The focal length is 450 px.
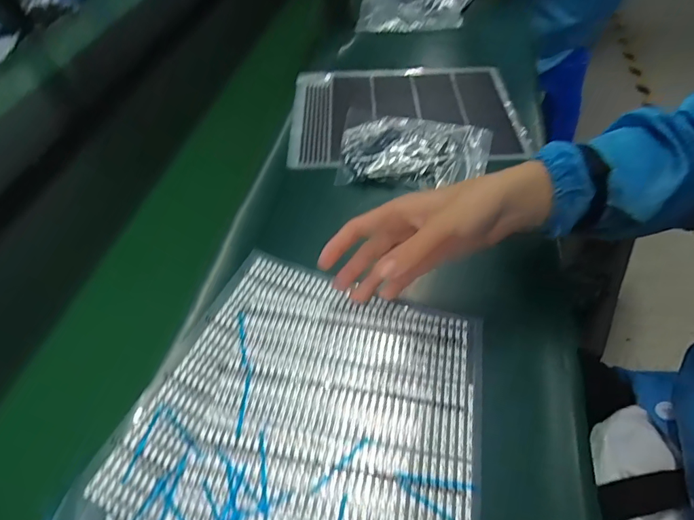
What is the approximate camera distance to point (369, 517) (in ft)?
1.05

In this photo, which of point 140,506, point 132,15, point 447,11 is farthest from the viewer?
point 132,15

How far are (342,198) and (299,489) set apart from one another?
1.097 ft

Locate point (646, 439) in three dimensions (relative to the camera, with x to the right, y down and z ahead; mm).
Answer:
(284, 170, 430)

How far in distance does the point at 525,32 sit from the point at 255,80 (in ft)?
2.07

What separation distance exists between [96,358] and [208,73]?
1.24 metres

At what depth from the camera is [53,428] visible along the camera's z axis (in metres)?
0.48

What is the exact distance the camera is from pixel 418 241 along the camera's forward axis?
0.34 meters

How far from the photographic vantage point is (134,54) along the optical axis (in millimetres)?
1504

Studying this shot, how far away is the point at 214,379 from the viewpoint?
39.5 cm

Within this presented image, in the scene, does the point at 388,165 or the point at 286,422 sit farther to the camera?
the point at 388,165

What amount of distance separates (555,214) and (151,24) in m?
1.49

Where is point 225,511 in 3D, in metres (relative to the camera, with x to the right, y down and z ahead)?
(-0.087, 0.181, 0.326)

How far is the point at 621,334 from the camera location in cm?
118.1

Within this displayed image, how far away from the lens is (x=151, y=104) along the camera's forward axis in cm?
162.2

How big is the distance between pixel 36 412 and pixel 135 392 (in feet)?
0.31

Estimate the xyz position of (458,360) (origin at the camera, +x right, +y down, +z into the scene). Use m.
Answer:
(0.097, 0.088, 0.394)

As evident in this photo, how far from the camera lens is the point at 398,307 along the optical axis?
431 mm

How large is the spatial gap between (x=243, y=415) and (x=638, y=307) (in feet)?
3.65

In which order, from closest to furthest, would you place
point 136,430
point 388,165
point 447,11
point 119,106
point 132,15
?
point 136,430
point 388,165
point 447,11
point 132,15
point 119,106

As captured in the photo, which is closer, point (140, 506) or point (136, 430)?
point (140, 506)

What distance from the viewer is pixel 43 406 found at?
1.587 ft

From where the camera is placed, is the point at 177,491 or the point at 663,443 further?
the point at 663,443
